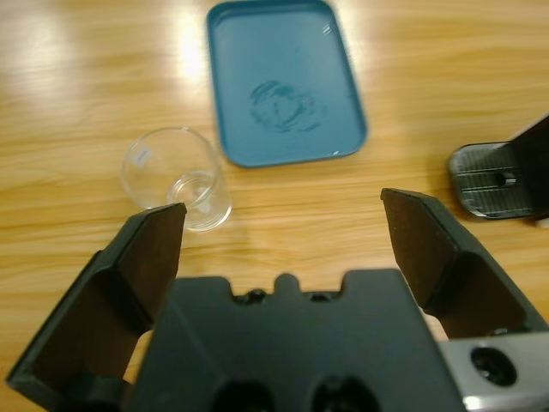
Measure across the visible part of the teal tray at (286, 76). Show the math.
True span ≈ 17.1 cm
Edges: (213, 87), (352, 72)
Apparent span = √((352 − 213)² + (87 − 72)²) = 140 px
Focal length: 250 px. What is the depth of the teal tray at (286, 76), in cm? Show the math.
Distance from the camera = focal length × true span ÷ apparent span = 250 × 17.1 ÷ 140 = 30.5 cm
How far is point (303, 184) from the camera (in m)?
0.283
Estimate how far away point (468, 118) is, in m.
0.310
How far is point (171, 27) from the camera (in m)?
0.329
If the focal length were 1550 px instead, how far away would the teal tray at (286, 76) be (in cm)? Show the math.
Distance from the camera = focal length × true span ÷ apparent span = 1550 × 17.1 ÷ 140 = 189.3 cm
